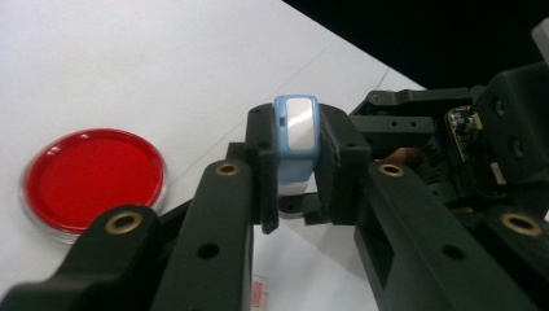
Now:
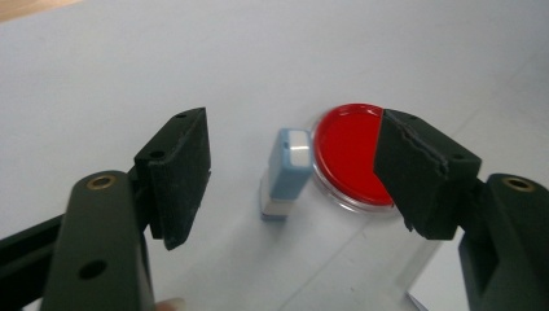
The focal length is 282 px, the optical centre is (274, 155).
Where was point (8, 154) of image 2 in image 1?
out of view
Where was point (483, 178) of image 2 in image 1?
hidden
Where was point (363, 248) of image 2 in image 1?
hidden
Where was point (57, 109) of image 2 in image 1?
out of view
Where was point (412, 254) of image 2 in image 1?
hidden
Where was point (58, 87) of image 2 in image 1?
out of view
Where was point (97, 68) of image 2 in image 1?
out of view
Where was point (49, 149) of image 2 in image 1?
out of view
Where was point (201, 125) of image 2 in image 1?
on the gripper
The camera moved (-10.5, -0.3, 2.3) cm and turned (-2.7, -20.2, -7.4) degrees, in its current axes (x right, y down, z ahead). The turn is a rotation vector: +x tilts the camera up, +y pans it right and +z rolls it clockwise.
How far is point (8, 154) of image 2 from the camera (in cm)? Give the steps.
Same point in image 1: out of view, so can't triangulate
Depth by eye ~ 16.5 cm
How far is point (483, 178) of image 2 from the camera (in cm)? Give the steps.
Same point in image 1: hidden, so can't triangulate
Depth by eye ~ 19.7 cm
